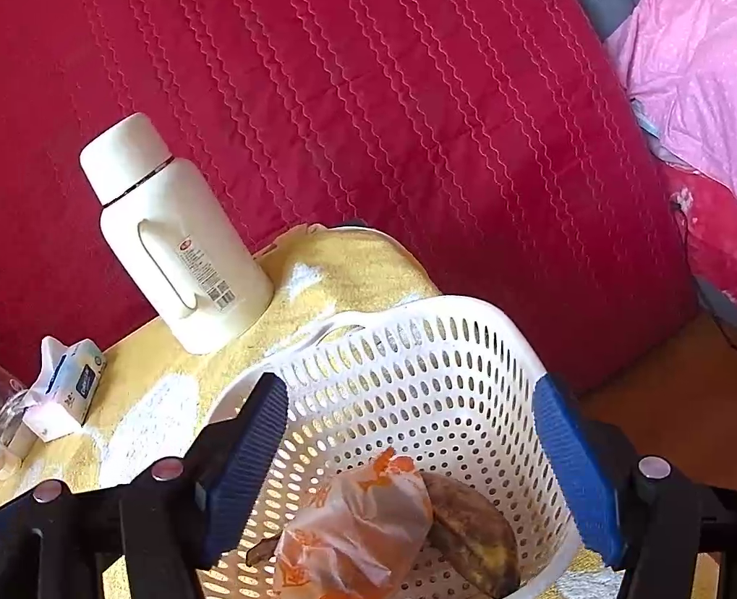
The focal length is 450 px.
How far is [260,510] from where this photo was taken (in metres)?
0.214

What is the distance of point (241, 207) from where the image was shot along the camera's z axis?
82.3 centimetres

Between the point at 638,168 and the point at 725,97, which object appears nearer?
the point at 725,97

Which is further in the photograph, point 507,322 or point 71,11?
point 71,11

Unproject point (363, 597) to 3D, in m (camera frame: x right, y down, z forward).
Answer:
(-0.004, 0.109, 0.136)

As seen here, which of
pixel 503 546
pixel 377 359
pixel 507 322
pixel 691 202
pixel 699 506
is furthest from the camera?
pixel 691 202

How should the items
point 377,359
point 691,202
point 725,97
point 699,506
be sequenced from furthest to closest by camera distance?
point 691,202
point 725,97
point 377,359
point 699,506

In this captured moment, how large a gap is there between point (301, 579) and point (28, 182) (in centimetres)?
100.5

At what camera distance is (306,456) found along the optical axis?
0.830ft

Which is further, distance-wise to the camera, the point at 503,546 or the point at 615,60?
the point at 615,60

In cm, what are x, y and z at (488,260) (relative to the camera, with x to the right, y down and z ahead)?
(24.3, -7.7, 87.6)

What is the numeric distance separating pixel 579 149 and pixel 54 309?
1.212 meters

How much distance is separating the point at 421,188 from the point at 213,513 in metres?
0.816

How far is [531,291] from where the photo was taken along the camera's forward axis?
0.899 m

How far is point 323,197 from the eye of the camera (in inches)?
32.80

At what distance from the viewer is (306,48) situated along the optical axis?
76.2 cm

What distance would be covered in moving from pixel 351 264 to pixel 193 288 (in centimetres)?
16.4

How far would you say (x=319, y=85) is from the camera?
0.783 metres

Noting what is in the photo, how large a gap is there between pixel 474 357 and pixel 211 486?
0.170m

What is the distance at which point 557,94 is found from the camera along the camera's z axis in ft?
2.649

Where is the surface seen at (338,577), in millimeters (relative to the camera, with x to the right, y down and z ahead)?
(-13, 103, 142)

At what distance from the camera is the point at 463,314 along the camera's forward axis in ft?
0.718

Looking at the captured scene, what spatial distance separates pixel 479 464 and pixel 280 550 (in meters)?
0.112
